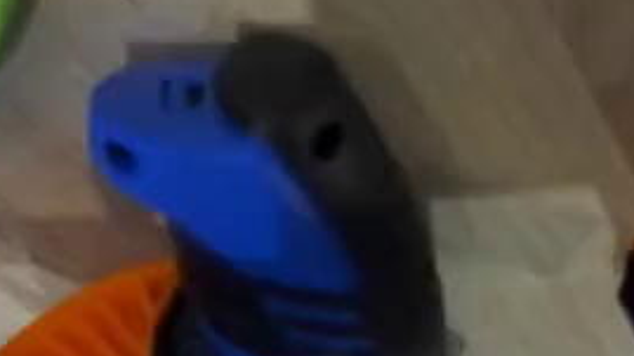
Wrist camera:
Estimate the distance between the camera and the screwdriver at 279,260.
Options: 6.8 in | 11.5 in | 19.5 in | 33.0 in
6.8 in
Estimate the distance between the camera and point 218,286.
Options: 3.3 in | 1.6 in | 7.1 in
7.1 in
Estimate the distance between the camera and point 571,354.
Options: 4.3 in | 8.7 in
8.7 in
Estimate the distance between the camera and point 86,173.
Options: 3.9 in | 13.5 in | 7.2 in | 25.1 in
7.2 in
Estimate the distance between the camera and point 27,53.
Options: 12.9 in | 6.6 in
6.6 in
Estimate the distance between the camera and point 53,227.
Options: 4.3 in | 2.4 in | 7.6 in
7.6 in
Depth of point 220,74 from the viewer?
Options: 3.3 in | 13.9 in | 6.7 in
6.7 in
